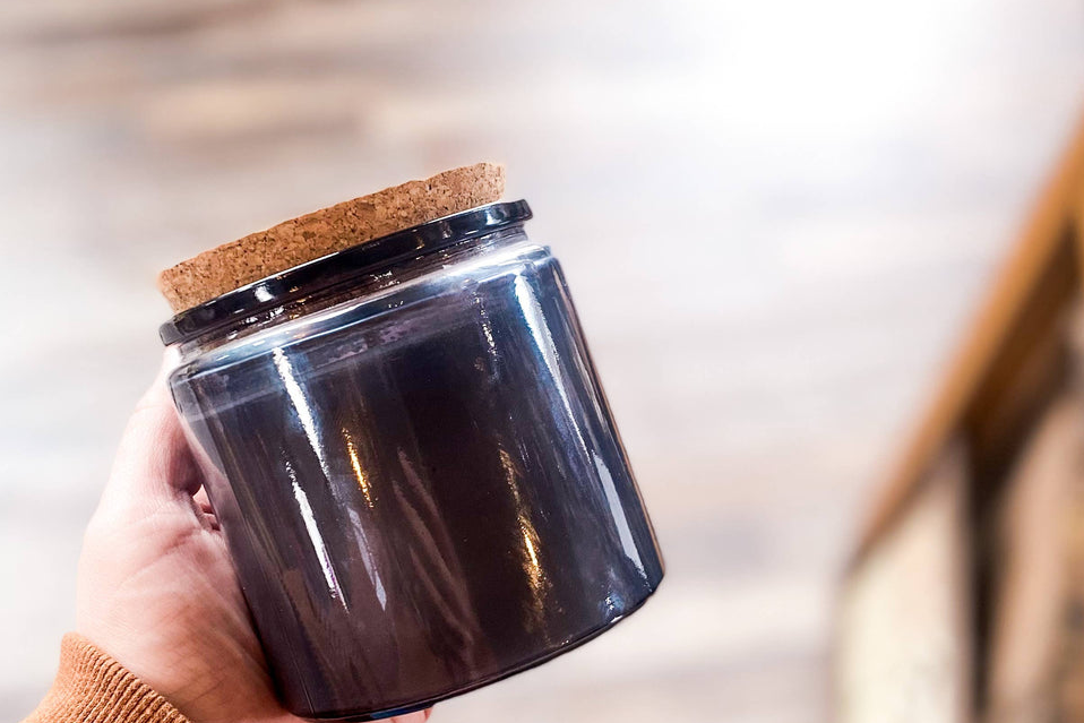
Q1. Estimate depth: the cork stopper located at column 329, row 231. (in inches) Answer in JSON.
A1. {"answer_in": 13.2}

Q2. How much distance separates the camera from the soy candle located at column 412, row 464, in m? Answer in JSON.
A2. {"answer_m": 0.335}

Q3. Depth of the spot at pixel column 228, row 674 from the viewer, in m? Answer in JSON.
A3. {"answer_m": 0.380}

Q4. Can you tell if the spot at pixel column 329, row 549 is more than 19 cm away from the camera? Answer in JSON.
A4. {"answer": true}

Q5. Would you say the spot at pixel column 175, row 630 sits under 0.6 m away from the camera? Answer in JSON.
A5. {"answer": true}

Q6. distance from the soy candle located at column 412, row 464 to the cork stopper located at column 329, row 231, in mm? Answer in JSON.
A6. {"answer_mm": 48}

